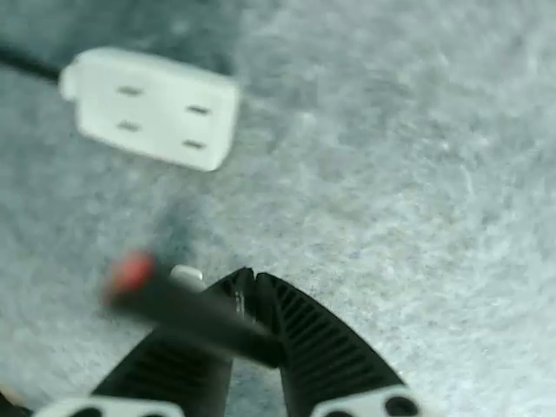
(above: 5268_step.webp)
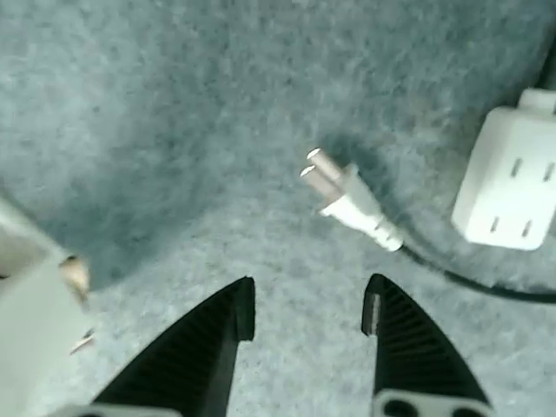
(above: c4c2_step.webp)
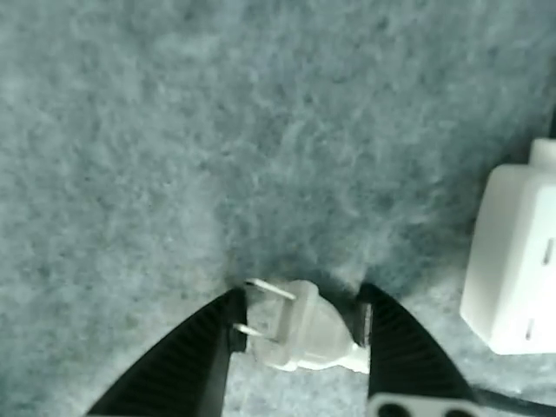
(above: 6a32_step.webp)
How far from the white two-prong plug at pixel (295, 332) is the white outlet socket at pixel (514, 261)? 5.8cm
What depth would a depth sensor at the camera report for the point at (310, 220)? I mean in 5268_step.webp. 16.4cm
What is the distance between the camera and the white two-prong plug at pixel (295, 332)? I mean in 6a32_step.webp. 10.6cm
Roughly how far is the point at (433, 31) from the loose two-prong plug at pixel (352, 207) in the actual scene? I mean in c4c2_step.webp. 6.9cm
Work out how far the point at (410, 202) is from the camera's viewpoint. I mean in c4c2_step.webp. 16.4cm
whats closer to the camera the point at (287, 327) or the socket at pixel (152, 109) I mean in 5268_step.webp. The point at (287, 327)
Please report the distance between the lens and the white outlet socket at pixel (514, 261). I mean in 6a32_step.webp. 9.5cm
